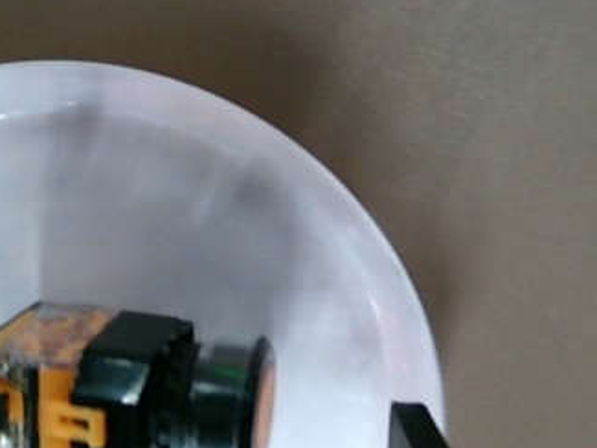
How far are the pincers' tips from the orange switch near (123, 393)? Measured at the fingertips, my distance to the orange switch near (123, 393) is 17 millimeters.
